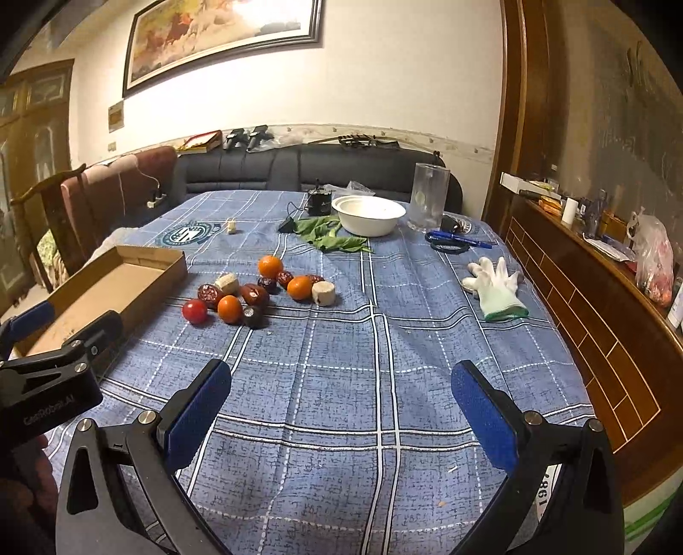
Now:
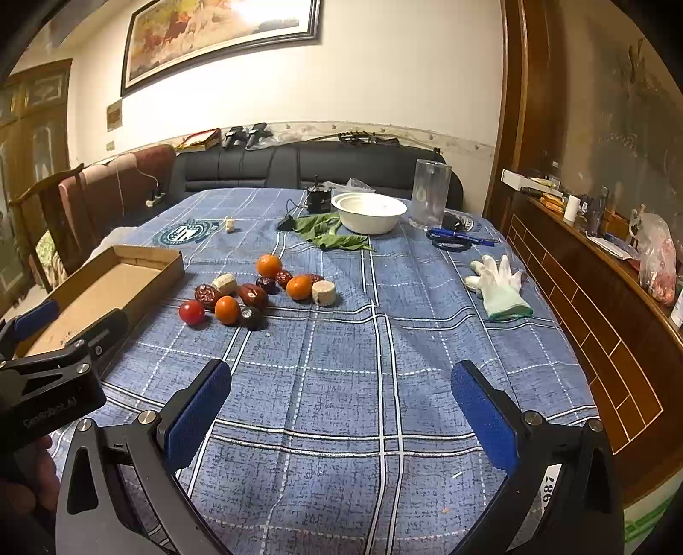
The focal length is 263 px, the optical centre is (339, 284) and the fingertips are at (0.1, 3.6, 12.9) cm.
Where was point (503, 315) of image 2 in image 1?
[500, 315]
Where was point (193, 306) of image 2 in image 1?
[196, 305]
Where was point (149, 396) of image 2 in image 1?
[152, 392]
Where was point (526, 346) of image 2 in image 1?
[522, 345]
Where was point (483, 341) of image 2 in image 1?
[479, 340]
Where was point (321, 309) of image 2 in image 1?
[321, 309]
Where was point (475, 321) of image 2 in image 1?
[471, 321]
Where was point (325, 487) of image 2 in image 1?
[324, 479]
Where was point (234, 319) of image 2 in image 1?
[236, 317]
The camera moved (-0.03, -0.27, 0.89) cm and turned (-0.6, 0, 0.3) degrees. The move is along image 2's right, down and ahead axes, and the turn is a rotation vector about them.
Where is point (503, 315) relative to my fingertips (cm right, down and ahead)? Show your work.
Same point in image 1: (500, 315)
Lens distortion: too large to triangulate
Depth ≈ 29.1 cm
Right of the camera ≈ 21.3 cm
Down from the camera ≈ 4.0 cm
Offset = (right, down, depth) - fingertips = (21.3, 4.0, 29.1) - (0.1, 3.6, 12.9) = (21.2, 0.4, 16.2) cm
Between the fingers? no
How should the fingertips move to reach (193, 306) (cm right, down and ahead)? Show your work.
Same point in image 1: (196, 305)
Lens distortion: too large to triangulate
Depth ≈ 26.0 cm
Right of the camera ≈ -16.3 cm
Down from the camera ≈ 2.5 cm
Offset = (right, down, depth) - fingertips = (-16.3, 2.5, 26.0) - (0.1, 3.6, 12.9) = (-16.4, -1.1, 13.1) cm
Between the fingers? no
